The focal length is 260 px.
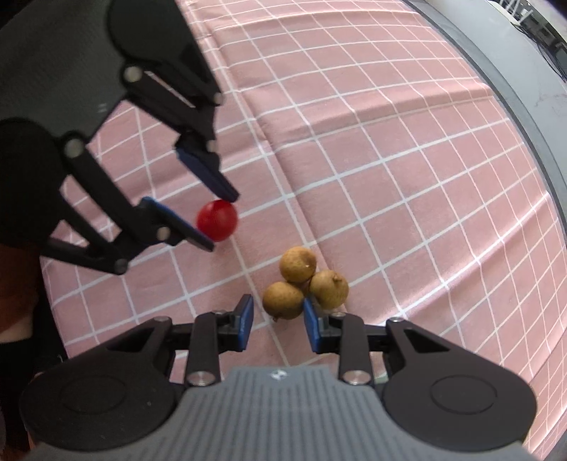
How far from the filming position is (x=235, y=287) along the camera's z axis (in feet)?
0.601

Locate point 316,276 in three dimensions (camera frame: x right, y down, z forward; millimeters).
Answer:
(23, 22, 165)

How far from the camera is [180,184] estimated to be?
0.196m

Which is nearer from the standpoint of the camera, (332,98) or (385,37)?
(332,98)

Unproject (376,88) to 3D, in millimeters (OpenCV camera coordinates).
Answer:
(98, -154, 225)

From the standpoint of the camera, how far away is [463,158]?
21.4cm

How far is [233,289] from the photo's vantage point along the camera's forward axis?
7.20 inches

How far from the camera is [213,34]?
0.234m

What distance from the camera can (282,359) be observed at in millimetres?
174

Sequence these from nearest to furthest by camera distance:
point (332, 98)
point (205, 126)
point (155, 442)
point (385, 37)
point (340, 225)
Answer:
point (155, 442), point (205, 126), point (340, 225), point (332, 98), point (385, 37)

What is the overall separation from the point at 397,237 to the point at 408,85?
178mm

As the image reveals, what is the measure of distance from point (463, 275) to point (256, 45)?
307 millimetres

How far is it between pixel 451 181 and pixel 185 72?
23.3 centimetres

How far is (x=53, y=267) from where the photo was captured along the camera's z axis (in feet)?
0.586

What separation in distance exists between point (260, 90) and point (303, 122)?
2.10 inches

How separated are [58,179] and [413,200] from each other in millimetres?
235

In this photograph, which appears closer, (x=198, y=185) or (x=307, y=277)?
(x=307, y=277)

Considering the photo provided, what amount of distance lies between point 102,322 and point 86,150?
154 millimetres

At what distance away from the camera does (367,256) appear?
19.1cm

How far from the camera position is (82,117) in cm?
7.3

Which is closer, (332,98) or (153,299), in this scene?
(153,299)

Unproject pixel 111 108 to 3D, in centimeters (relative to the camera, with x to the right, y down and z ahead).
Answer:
(-6.8, -5.4, 8.2)

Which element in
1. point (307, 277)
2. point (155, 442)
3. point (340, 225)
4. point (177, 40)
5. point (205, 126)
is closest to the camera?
point (155, 442)
